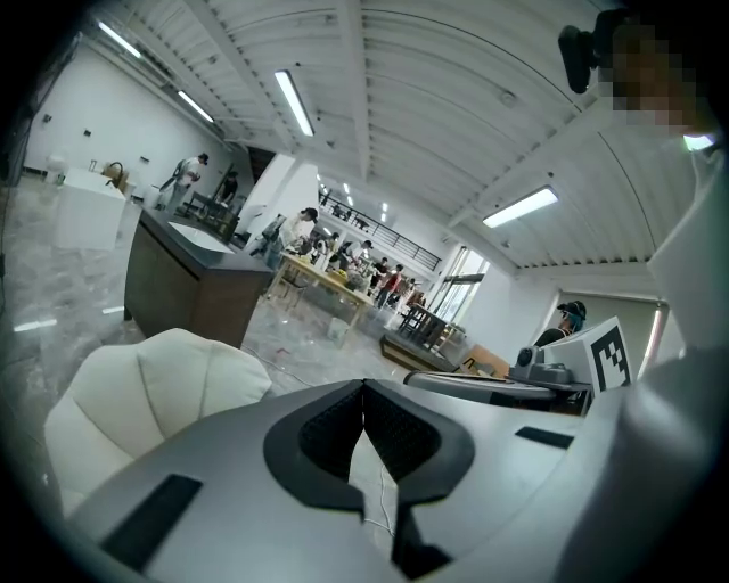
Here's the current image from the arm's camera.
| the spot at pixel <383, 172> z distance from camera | 9.4 feet |
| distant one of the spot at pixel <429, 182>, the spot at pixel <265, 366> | the spot at pixel <429, 182> |
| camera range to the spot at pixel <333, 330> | 7.8 feet |
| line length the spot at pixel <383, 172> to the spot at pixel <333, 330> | 9.7 feet |
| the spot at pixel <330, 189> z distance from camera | 13.3 feet |
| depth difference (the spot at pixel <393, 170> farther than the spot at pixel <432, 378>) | 8.3 feet |
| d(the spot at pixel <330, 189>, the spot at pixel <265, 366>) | 14.1 feet |
